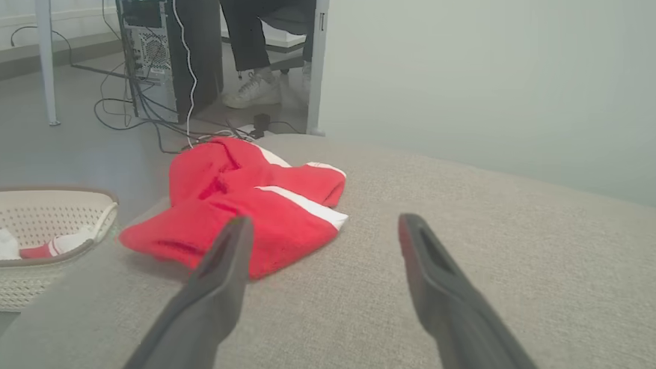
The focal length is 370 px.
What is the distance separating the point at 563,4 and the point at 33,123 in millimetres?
1794

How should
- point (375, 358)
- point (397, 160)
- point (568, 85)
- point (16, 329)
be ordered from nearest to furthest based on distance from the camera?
point (375, 358) → point (16, 329) → point (397, 160) → point (568, 85)

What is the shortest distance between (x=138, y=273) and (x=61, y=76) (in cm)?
224.5

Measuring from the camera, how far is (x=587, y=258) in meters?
0.341

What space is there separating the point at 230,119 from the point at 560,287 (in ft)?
5.065

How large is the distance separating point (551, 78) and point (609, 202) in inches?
13.71

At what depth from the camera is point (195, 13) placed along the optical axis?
4.845 feet

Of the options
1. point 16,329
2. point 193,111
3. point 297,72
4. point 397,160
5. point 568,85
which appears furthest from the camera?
point 297,72

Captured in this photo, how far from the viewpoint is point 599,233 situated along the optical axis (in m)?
0.383

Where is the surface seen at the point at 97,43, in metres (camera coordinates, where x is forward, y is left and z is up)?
(2.338, 1.461, 0.892)

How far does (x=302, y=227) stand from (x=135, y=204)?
0.901 metres

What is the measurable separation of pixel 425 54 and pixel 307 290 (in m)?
0.644

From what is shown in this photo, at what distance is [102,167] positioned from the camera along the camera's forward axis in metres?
1.212

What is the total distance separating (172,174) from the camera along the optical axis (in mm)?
384

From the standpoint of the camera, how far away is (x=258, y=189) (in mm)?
334

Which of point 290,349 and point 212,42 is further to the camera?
point 212,42

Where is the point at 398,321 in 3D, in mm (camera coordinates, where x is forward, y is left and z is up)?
(267, -52, -102)

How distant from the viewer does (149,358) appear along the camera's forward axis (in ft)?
0.199

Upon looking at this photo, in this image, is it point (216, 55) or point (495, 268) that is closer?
point (495, 268)

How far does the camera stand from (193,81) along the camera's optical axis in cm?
157.0

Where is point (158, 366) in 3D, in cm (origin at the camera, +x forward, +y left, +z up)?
(5.9, 2.8, -3.0)

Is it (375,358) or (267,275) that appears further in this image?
(267,275)

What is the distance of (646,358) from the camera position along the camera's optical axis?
248mm
